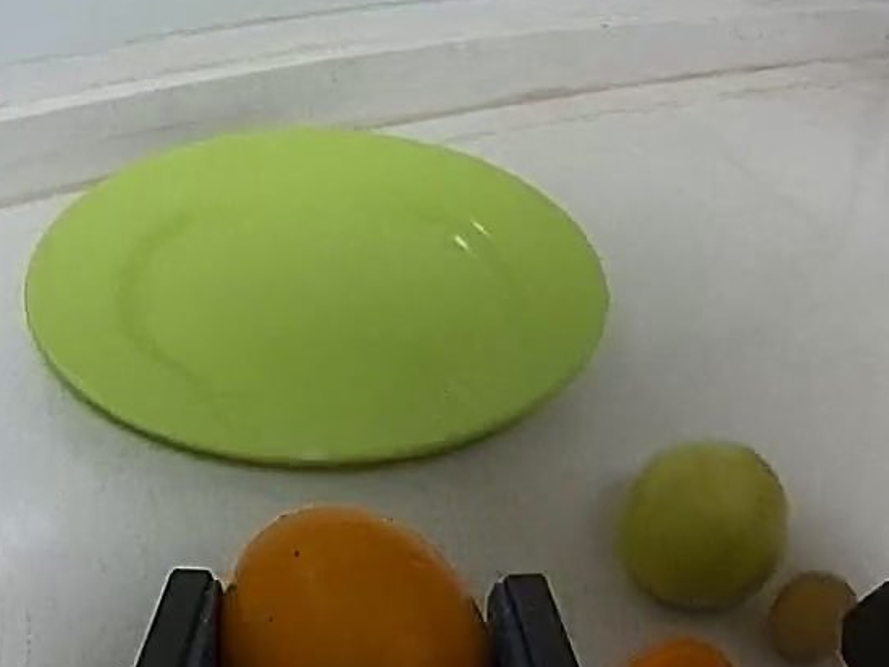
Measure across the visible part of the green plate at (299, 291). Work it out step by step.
Actual size ≈ 21.8 cm
Edges: (26, 297), (606, 297)
Size in pixels = 606 − 26 = 580 px
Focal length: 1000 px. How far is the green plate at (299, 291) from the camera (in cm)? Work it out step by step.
Distance = focal length × actual size / size in pixels = 1000 × 21.8 / 580 = 37.6 cm
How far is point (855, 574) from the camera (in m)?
0.287
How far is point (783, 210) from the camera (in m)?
0.478
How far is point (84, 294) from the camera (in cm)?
36.6
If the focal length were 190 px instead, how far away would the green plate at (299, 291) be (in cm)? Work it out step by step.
Distance = focal length × actual size / size in pixels = 190 × 21.8 / 580 = 7.1 cm
